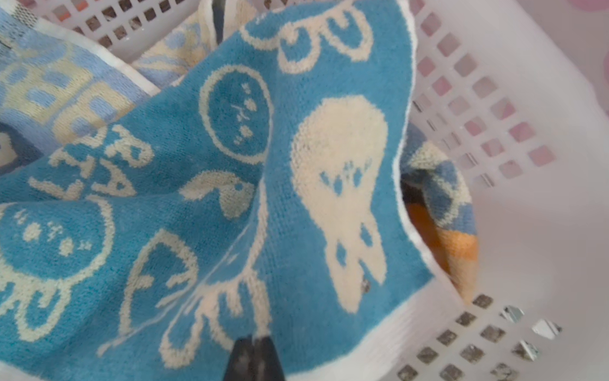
the spot at (605, 3) depth estimate (cm) = 17.7
the spot at (452, 131) distance from lens (cm) = 17.1
spatial distance the spot at (469, 259) to the spot at (605, 3) (cm) = 12.5
the spot at (212, 251) z-depth (cm) = 17.3
viewer distance to the spot at (424, 361) (cm) = 15.5
direct distance the spot at (452, 131)–the spot at (263, 267) (cm) = 10.5
direct distance the spot at (125, 50)–the spot at (212, 251) (cm) = 12.9
